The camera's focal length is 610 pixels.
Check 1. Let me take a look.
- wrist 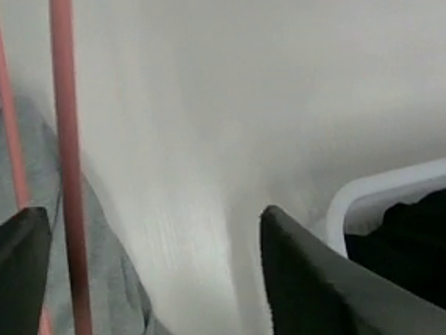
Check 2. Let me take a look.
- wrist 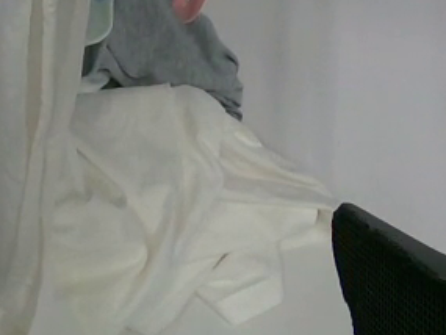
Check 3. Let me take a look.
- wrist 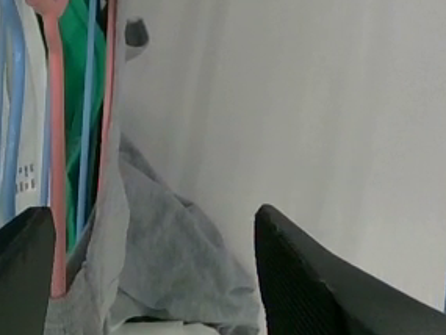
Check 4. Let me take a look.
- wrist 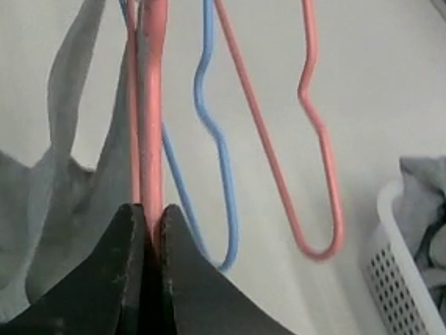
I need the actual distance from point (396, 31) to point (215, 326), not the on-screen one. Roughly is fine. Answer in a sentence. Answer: From point (396, 31) to point (215, 326) it is 90 centimetres.
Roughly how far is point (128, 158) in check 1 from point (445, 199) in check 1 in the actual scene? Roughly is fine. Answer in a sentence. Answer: Taking depth into account, point (128, 158) in check 1 and point (445, 199) in check 1 are 28 centimetres apart.
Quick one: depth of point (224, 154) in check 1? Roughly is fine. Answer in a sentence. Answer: The depth of point (224, 154) in check 1 is 56 centimetres.
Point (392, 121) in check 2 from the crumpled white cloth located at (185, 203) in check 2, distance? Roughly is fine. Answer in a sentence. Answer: The distance separating point (392, 121) in check 2 and the crumpled white cloth located at (185, 203) in check 2 is roughly 22 centimetres.
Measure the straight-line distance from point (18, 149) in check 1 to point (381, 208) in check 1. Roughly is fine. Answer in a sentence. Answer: The Euclidean distance from point (18, 149) in check 1 to point (381, 208) in check 1 measures 32 centimetres.
